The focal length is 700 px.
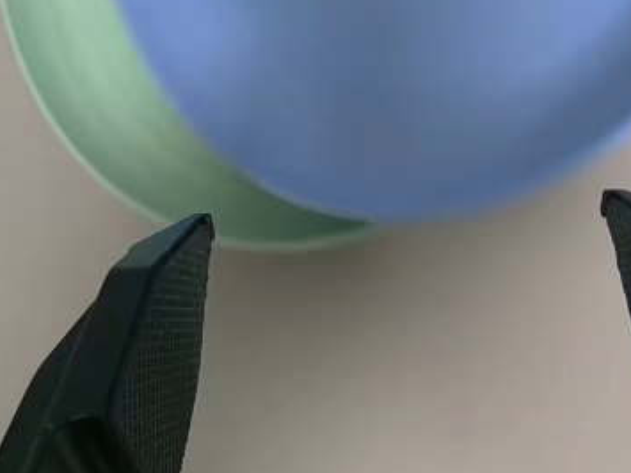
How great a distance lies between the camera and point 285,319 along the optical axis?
0.230 m

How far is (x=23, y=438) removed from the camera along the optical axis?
0.080m

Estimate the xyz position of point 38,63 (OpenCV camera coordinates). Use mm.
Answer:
(-90, -57, 230)

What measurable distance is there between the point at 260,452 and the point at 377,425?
0.045 meters

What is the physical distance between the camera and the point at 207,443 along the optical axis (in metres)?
0.251

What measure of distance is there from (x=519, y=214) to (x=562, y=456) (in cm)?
7.1

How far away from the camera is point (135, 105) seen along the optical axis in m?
0.240

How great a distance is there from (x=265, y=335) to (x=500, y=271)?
8.1cm

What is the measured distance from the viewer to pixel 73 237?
0.260 metres

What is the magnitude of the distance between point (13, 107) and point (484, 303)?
18.5cm

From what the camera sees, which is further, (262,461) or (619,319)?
(262,461)

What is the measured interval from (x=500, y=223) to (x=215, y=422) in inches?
4.77

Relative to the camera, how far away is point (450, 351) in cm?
20.9

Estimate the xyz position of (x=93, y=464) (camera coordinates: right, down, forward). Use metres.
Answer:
(-0.026, 0.027, 0.085)

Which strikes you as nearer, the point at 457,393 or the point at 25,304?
the point at 457,393

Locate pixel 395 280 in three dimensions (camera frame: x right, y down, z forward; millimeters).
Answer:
(25, 13, 213)

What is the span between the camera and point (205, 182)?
0.224 m

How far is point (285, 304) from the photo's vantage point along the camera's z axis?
9.04 inches

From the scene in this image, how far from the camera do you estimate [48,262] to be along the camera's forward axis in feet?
0.877

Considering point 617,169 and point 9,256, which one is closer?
point 617,169

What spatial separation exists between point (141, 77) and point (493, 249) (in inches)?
5.18
